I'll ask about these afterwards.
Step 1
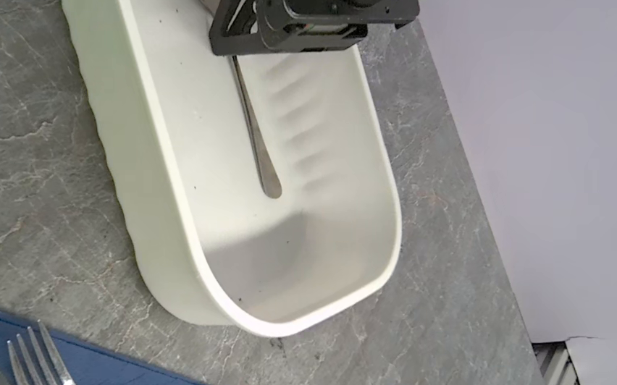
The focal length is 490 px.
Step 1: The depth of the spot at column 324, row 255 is 333mm.
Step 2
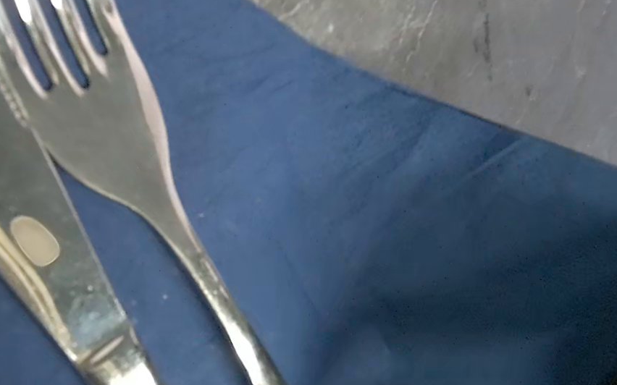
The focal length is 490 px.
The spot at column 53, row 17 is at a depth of 73mm.
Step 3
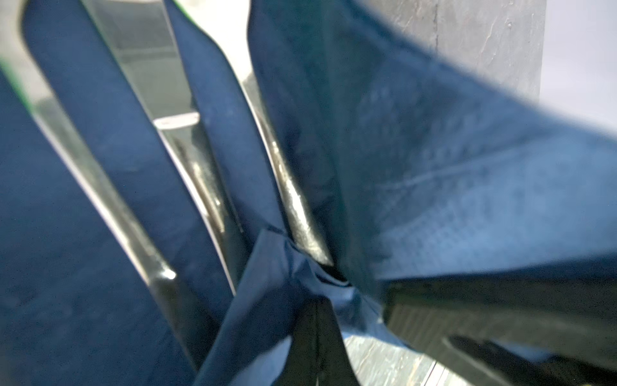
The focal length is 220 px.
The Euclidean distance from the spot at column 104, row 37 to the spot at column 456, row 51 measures 199mm.
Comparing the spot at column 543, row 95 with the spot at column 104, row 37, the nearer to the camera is the spot at column 104, row 37.
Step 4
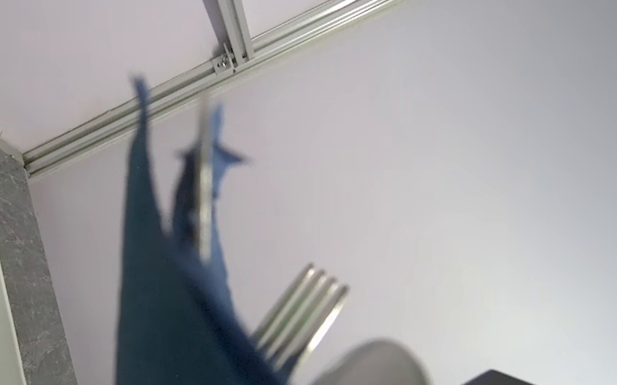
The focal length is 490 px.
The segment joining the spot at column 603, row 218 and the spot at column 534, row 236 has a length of 86mm.
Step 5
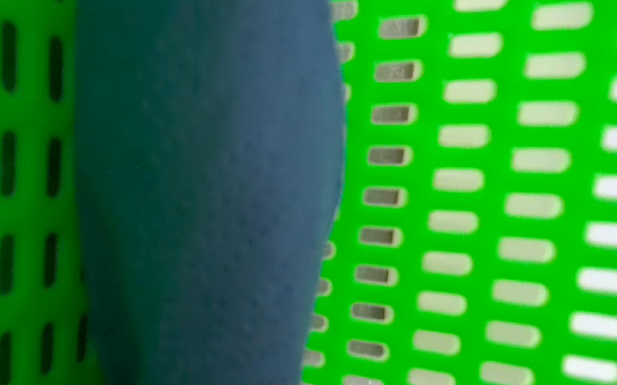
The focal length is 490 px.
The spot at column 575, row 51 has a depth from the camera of 124mm.
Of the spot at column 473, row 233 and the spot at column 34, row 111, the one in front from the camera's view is the spot at column 34, row 111.
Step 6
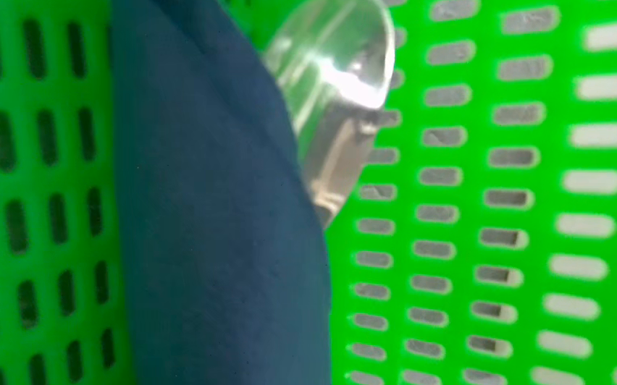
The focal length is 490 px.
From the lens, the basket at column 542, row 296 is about 128mm away.
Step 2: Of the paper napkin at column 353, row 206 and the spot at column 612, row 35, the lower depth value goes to the paper napkin at column 353, row 206.
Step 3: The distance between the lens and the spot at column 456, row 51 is 159mm.
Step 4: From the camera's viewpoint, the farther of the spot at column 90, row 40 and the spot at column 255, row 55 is the spot at column 255, row 55.
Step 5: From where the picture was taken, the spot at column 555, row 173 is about 124mm away.
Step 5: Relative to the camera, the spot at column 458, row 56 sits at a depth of 133mm.
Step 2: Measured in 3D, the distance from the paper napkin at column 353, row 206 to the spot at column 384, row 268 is 18mm.
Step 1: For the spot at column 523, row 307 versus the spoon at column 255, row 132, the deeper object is the spot at column 523, row 307.
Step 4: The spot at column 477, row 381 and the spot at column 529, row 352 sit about 635mm from each other.
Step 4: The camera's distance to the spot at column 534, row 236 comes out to 764mm.
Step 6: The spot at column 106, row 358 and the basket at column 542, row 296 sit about 101mm from each other.
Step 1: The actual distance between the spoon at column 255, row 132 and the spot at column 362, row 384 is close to 182mm.
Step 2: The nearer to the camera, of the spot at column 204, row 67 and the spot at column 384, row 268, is the spot at column 204, row 67.
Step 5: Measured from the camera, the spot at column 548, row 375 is 122mm away.
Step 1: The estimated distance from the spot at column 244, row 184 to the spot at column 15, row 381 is 176mm.
